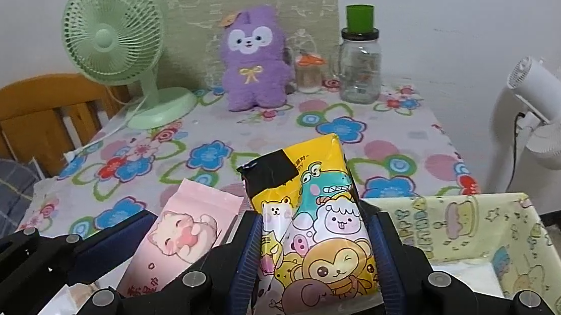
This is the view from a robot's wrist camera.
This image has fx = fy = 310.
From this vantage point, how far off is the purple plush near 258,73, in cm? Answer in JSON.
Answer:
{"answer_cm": 57.3}
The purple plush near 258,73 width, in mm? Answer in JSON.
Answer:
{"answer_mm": 124}
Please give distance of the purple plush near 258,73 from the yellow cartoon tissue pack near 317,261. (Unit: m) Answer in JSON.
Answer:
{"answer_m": 0.513}
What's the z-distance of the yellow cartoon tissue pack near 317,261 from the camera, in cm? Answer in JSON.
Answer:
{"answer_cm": 10.2}
